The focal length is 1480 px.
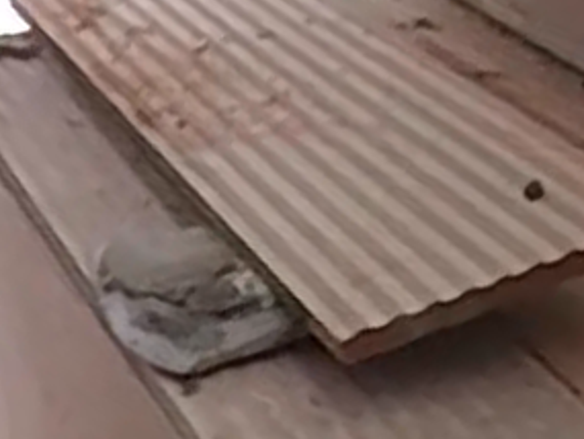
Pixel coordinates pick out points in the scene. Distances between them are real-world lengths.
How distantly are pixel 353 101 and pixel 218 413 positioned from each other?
14.7 centimetres

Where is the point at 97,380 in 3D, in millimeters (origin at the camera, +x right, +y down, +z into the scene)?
(-59, 49, 446)

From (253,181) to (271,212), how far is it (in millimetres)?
18

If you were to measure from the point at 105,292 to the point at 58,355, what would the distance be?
0.073 m

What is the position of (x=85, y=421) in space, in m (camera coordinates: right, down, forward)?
(-0.066, 0.065, 0.467)

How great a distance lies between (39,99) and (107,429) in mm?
177

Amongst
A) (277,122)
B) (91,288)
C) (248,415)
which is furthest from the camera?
(277,122)

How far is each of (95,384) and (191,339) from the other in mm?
63

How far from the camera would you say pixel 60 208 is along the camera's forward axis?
48.4cm

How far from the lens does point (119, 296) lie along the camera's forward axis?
1.352 feet

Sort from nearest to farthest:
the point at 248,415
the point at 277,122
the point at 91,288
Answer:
1. the point at 248,415
2. the point at 91,288
3. the point at 277,122

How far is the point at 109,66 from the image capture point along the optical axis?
0.565 meters

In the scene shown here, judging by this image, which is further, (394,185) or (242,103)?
(242,103)

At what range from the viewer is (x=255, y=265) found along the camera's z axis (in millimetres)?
417

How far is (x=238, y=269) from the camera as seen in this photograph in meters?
0.420

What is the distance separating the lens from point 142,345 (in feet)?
1.314

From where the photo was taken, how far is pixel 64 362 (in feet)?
1.582

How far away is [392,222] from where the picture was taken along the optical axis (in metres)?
0.427

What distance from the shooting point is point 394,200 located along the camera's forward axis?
438 mm

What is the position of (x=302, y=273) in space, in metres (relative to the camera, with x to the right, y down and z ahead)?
(0.003, 0.015, 0.399)

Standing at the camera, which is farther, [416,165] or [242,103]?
[242,103]

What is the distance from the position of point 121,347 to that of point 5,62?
228 mm
